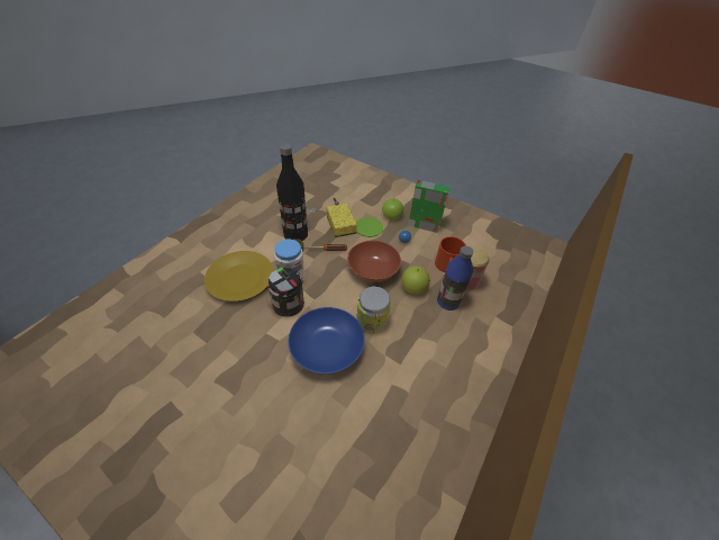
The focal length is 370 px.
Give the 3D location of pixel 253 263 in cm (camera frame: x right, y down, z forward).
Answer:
(-30.6, -1.8, 105.4)

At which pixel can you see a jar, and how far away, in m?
(290, 257), 0.918 m

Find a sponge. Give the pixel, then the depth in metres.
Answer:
(342,221), 1.145 metres

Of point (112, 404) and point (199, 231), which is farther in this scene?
point (199, 231)

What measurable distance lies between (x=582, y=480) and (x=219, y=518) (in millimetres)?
1336

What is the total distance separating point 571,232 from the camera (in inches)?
91.00

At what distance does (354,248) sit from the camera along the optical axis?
3.483ft

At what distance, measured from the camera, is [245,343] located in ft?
2.912

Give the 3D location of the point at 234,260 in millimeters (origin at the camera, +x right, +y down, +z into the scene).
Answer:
(-361, -28, 1055)

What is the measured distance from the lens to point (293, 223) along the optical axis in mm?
1072

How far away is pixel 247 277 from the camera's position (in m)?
1.023

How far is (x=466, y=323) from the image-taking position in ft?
3.130

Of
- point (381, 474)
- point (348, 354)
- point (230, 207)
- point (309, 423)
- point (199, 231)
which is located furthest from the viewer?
point (230, 207)

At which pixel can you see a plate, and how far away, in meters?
(238, 276), 1.024 meters

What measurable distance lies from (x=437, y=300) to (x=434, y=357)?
6.75 inches

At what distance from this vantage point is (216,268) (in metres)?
1.027

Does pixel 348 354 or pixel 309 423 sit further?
pixel 348 354

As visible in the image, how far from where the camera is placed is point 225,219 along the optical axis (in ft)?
3.892

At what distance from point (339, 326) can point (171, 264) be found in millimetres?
530

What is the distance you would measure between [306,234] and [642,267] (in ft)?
6.783
